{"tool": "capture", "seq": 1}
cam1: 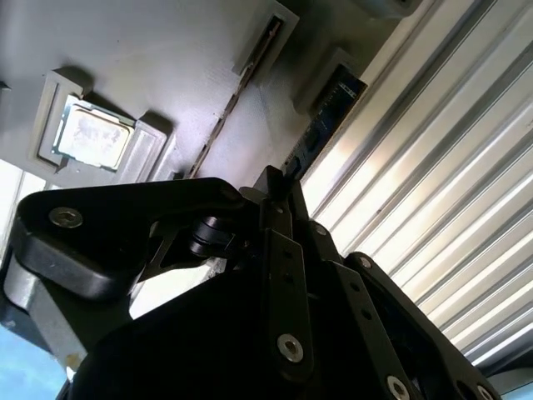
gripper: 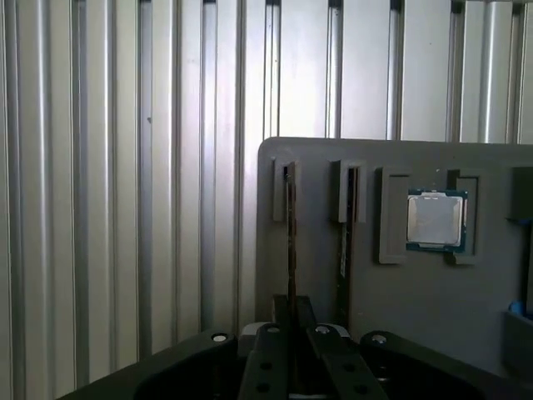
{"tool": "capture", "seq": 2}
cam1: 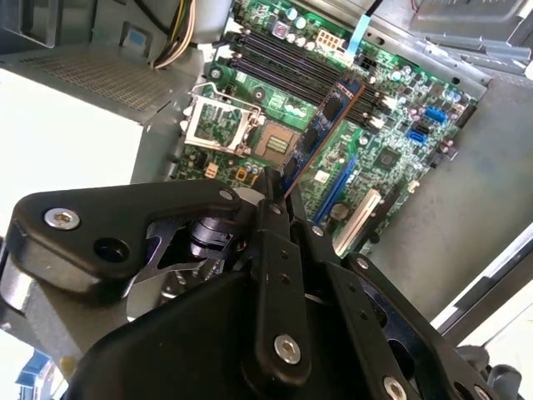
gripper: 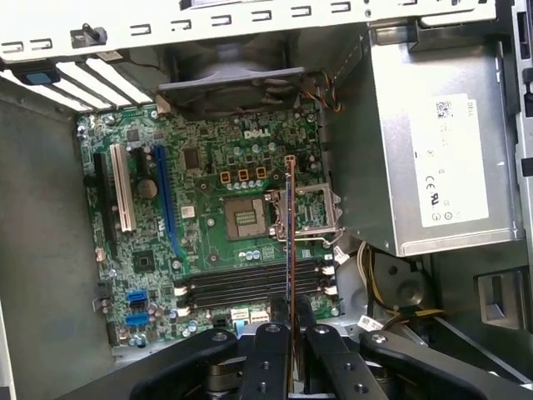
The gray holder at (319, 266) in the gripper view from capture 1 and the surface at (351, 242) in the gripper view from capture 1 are 1.2 inches apart.
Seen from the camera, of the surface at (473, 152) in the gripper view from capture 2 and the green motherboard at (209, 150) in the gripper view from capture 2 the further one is the green motherboard at (209, 150) in the gripper view from capture 2.
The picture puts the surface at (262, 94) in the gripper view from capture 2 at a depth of 9.4 inches.
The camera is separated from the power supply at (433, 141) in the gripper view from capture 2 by 7.9 inches.
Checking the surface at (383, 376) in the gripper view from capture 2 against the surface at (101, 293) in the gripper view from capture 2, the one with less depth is the surface at (383, 376) in the gripper view from capture 2.
